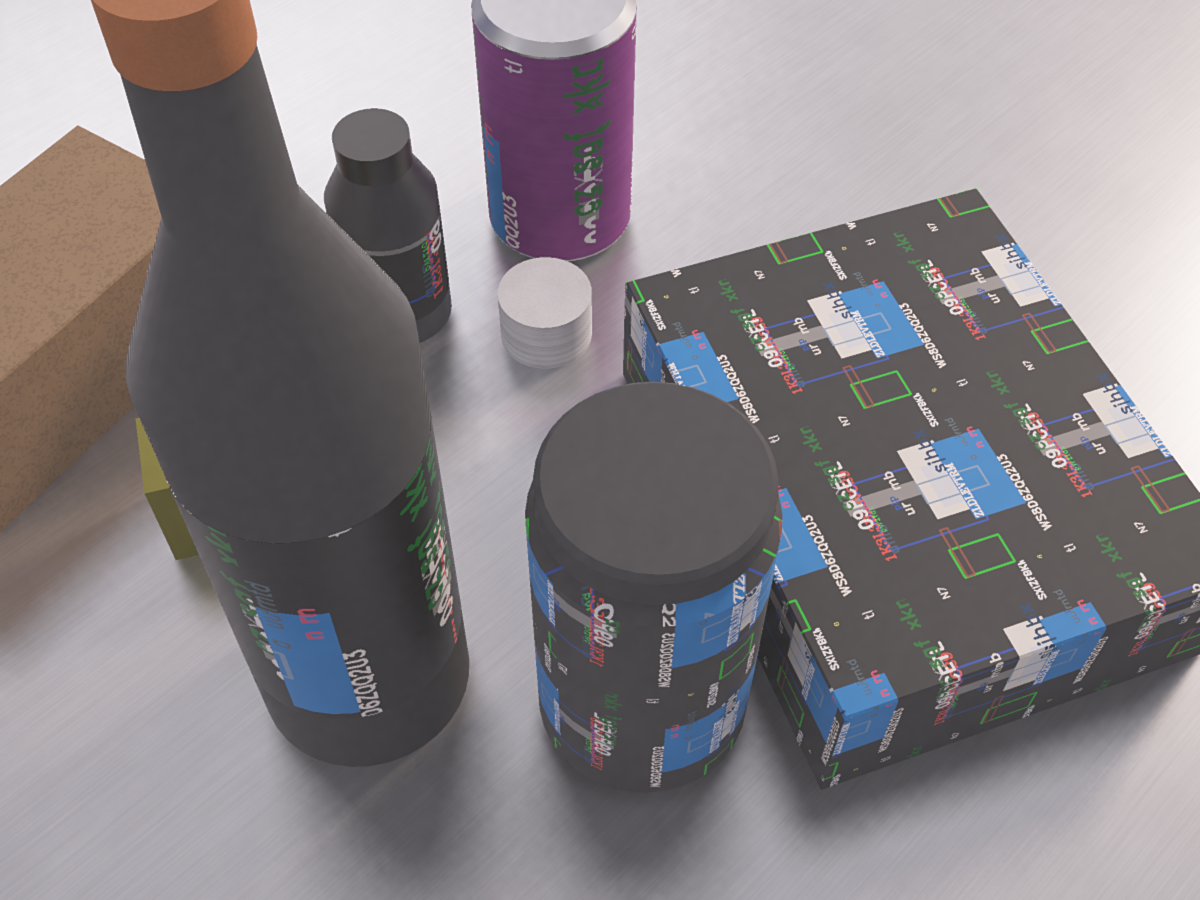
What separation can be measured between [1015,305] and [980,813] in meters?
0.194

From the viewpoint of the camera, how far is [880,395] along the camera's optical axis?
20.53 inches

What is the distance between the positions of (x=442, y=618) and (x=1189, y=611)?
25.4cm

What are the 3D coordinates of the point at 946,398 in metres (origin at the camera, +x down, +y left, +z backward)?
(-0.019, -0.128, -0.521)

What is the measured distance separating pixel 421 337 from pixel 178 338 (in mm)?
278

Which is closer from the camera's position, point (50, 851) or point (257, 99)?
point (257, 99)

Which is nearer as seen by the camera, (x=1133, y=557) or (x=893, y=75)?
(x=1133, y=557)

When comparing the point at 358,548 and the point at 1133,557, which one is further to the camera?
the point at 1133,557

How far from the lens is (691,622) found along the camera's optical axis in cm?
39.1

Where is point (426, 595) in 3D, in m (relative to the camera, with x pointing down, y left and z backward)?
(0.045, 0.054, -0.436)

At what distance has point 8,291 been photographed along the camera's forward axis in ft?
1.777

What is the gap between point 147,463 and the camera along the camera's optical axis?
0.518 meters

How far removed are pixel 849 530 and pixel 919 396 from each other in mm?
67

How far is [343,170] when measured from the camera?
54.4 cm

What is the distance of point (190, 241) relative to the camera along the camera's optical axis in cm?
31.7

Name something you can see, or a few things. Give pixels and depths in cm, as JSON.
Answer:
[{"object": "box", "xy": [932, 479], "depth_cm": 49.9}, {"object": "can", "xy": [557, 121], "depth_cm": 56.8}]

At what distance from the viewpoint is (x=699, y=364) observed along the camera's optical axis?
20.86 inches

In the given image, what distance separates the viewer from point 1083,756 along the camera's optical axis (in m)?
0.502
